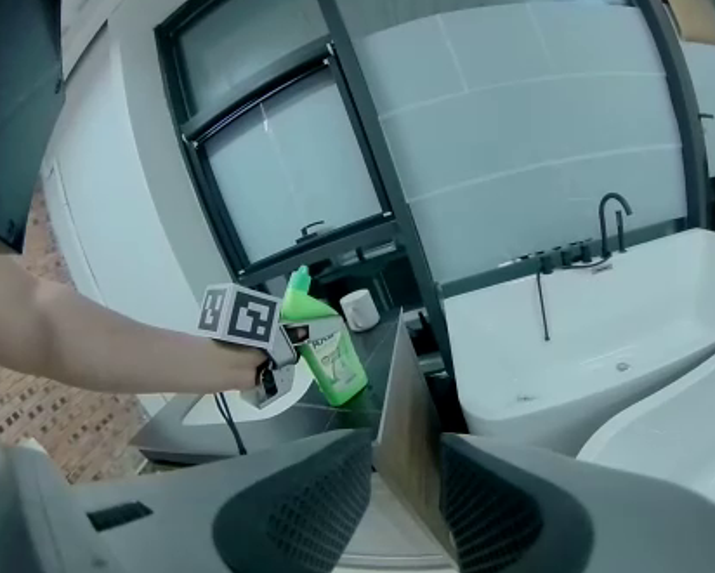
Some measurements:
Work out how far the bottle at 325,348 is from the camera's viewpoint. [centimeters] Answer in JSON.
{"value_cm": 40.8}
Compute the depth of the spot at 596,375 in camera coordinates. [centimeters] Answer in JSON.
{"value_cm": 80.8}
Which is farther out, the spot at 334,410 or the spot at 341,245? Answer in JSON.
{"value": "spot at 341,245"}
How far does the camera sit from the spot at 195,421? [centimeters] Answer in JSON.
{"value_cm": 58.5}
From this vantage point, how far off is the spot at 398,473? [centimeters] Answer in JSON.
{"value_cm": 39.5}
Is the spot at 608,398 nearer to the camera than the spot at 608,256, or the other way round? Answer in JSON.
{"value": "spot at 608,398"}
